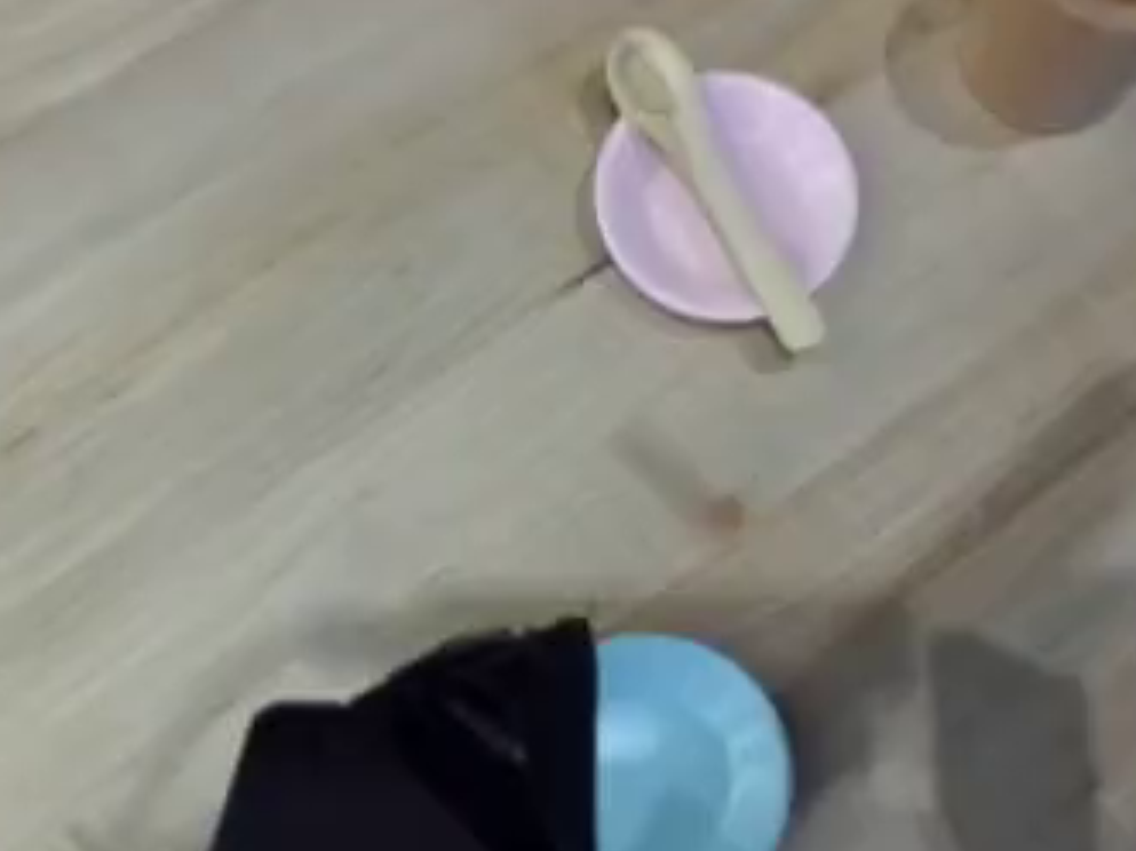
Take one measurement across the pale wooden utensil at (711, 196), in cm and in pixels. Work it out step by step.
Actual size ≈ 10.9 cm
Edge pixels: (627, 33), (791, 351)
Size in the image = √((791 - 627)² + (351 - 33)²) = 358 px
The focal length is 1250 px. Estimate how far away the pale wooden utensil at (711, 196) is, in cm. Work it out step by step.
Distance = focal length · actual size / size in the image = 1250 · 10.9 / 358 = 38.1 cm
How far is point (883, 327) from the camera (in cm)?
38.1
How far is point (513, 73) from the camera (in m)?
0.389
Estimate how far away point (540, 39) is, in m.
0.391
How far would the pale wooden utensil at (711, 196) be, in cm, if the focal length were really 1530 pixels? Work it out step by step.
Distance = focal length · actual size / size in the image = 1530 · 10.9 / 358 = 46.6 cm
